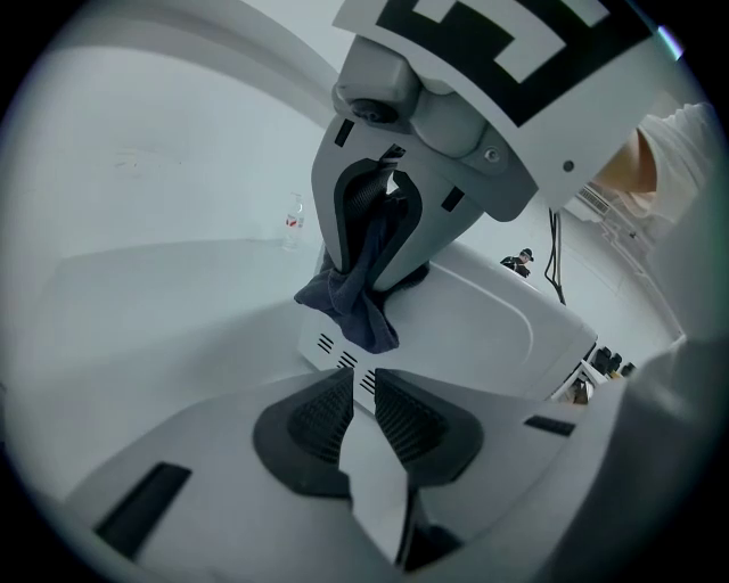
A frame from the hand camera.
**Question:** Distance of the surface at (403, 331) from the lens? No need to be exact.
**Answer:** I'd estimate 16 cm.

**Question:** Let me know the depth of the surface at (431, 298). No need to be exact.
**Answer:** The depth is 14 cm.

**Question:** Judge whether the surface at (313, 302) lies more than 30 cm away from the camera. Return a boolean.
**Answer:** False

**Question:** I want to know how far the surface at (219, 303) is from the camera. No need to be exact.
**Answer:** Approximately 30 cm.

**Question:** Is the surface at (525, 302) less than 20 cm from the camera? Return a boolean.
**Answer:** True

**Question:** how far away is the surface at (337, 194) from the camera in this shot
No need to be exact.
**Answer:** It's about 9 cm away.

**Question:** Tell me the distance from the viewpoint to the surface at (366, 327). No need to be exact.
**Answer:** Around 12 cm.

